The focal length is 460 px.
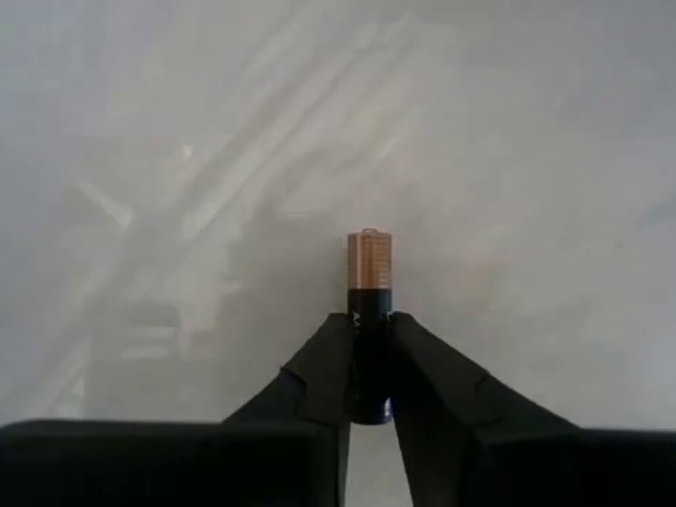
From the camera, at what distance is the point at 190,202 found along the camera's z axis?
117 millimetres

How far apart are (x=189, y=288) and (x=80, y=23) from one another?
7.4 cm

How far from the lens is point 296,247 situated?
0.394 feet

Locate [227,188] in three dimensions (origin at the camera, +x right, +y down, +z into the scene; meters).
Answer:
(-0.029, -0.017, 0.118)

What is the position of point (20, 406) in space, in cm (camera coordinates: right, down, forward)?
(-8.0, 3.9, 10.9)

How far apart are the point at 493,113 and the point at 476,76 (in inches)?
0.44

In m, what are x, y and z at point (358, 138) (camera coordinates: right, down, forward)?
(0.005, -0.031, 0.123)

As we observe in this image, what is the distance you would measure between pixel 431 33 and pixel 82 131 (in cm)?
9.7

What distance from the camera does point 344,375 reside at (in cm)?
7.5

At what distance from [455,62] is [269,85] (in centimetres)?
5.2

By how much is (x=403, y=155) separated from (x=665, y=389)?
100mm

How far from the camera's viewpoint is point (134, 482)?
0.035 meters

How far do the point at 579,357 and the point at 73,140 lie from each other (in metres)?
0.148

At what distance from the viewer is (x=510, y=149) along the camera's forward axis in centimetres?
12.9

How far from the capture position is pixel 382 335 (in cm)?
10.1

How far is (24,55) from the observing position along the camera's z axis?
0.366 ft

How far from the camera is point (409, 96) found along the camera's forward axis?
0.413 ft

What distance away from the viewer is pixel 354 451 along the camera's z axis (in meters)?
0.121
